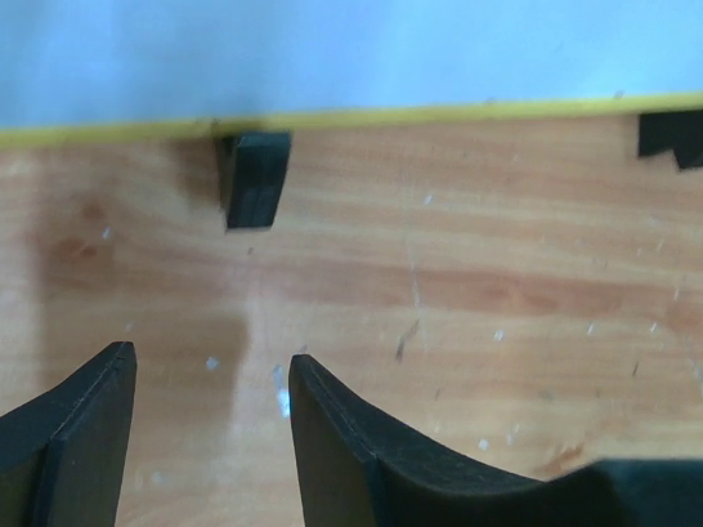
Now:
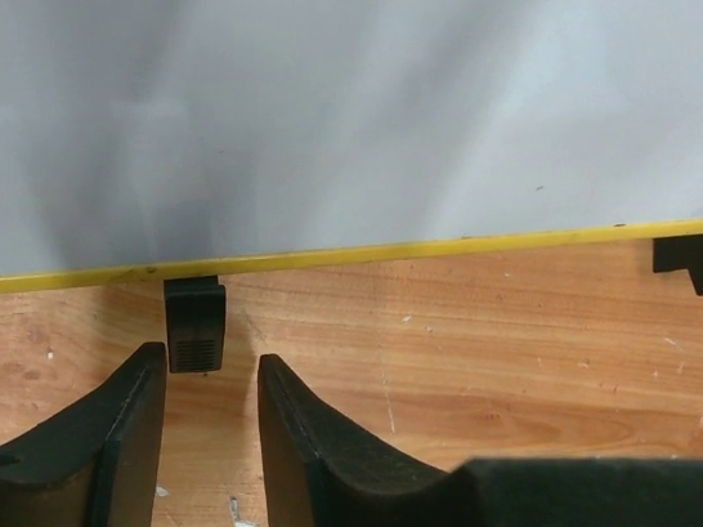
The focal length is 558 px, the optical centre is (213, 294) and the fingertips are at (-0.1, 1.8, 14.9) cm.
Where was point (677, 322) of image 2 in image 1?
[657, 202]
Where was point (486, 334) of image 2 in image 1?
[496, 212]
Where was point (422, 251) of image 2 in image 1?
[452, 116]
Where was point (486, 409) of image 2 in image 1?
[497, 283]
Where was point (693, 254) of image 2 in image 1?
[673, 131]
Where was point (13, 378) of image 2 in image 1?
[71, 254]
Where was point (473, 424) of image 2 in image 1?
[486, 297]
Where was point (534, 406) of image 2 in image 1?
[539, 281]
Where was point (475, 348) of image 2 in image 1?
[488, 226]
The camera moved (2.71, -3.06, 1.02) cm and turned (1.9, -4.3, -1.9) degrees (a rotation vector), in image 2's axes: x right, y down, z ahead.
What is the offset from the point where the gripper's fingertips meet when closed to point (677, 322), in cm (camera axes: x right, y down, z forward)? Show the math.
Same point in image 1: (657, 202)
Lens distortion: small
Corrected for the turn = (657, 202) rotated by (-1.9, 4.3, 1.9) degrees = (730, 232)
Shift in y = 232 - 322 = -90 px
Pixels from centre = 232 - 294 = -62 px
Depth = (focal length * move down - pixels from centre * move ahead) / shift = (558 * (-3.06) - (-62) * 1.02) / (-90) = (-1707.48 - (-63.24)) / (-90) = -1644.24 / (-90) = 18.3 cm
Right of the camera ≈ 15.5 cm
Down from the camera ≈ 0.9 cm
Offset = (right, down, depth) - fingertips = (15.5, 0.9, 18.3) - (-0.1, 1.8, 14.9) = (15.6, -0.9, 3.4) cm
Between the fingers? no
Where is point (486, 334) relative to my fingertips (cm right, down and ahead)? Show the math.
Same point in image 1: (496, 212)
Lens distortion: small
Corrected for the turn = (496, 212) rotated by (-1.9, 4.3, 1.9) degrees = (552, 238)
Shift in y = 238 - 334 = -96 px
Pixels from centre = 238 - 294 = -56 px
Depth = (focal length * move down - pixels from centre * move ahead) / shift = (558 * (-3.06) - (-56) * 1.02) / (-96) = (-1707.48 - (-57.12)) / (-96) = -1650.36 / (-96) = 17.2 cm
Right of the camera = (x - centre x) * depth / focal length = (486 - 213) * 17.2 / 558 = 8.4 cm
Down from the camera = (y - centre y) * depth / focal length = (334 - 294) * 17.2 / 558 = 1.2 cm
Offset = (right, down, depth) - fingertips = (8.4, 1.2, 17.2) - (-0.1, 1.8, 14.9) = (8.5, -0.6, 2.3) cm
Between the fingers? no
